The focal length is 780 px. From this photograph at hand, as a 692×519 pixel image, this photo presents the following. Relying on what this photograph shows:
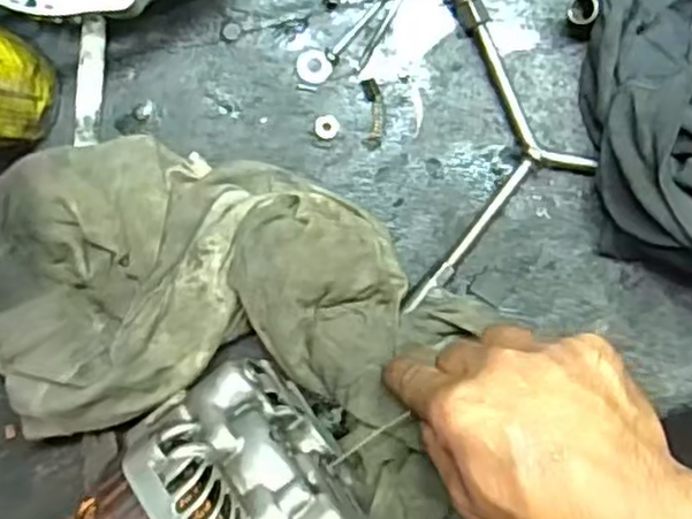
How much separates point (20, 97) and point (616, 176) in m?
0.32

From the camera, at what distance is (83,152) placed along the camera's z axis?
0.42 m

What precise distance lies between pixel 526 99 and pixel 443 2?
75mm

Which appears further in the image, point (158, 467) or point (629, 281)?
point (629, 281)

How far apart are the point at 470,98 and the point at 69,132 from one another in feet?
0.78

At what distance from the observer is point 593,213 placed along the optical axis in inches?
17.45

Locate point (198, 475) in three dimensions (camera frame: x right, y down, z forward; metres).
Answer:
(-0.063, 0.092, 0.357)

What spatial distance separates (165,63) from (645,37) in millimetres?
280

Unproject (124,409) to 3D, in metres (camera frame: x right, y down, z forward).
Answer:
(-0.118, 0.077, 0.438)

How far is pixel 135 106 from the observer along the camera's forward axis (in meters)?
0.45

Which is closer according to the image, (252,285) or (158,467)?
(158,467)

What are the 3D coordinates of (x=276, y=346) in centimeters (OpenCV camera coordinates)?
(-3.6, 4.4, 42.7)

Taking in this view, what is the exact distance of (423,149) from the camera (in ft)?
1.48

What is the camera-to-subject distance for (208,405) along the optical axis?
384 millimetres

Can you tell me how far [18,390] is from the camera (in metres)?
0.42

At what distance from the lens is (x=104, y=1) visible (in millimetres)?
411

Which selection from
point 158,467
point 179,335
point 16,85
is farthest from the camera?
point 179,335

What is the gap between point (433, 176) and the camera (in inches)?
17.79

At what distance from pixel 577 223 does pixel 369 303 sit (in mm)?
131

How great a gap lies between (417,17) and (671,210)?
180 millimetres

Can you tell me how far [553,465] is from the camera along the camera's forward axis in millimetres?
311

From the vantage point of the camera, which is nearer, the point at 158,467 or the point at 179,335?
the point at 158,467

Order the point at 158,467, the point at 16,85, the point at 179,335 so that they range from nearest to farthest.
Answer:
1. the point at 158,467
2. the point at 16,85
3. the point at 179,335
